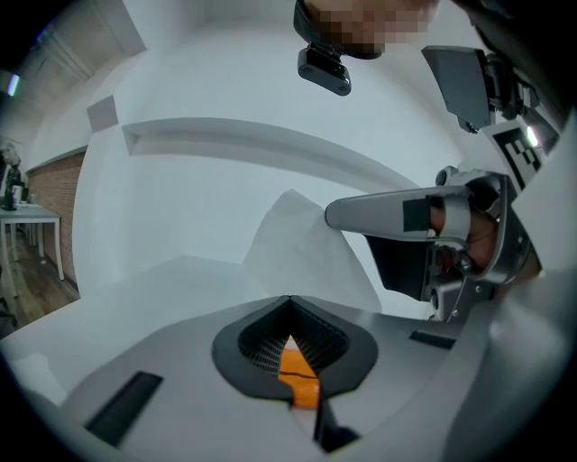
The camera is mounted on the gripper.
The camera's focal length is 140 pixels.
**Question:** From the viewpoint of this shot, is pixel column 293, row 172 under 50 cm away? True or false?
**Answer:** False.

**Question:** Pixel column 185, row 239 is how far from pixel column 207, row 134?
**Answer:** The direct distance between pixel column 207, row 134 and pixel column 185, row 239 works out to 63.3 cm.

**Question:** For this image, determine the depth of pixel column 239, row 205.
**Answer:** The image puts pixel column 239, row 205 at a depth of 72.3 cm.

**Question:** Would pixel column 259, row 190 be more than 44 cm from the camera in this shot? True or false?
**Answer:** True.

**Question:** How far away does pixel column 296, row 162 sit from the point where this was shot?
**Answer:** Measured from the camera, pixel column 296, row 162 is 76.9 cm away.

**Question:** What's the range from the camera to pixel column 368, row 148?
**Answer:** Looking through the camera, pixel column 368, row 148 is about 68.4 cm away.

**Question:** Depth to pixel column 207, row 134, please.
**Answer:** Along the camera's viewing axis, pixel column 207, row 134 is 64.7 cm out.

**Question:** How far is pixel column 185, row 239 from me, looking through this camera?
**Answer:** The z-distance from the camera to pixel column 185, row 239 is 67.2 cm.

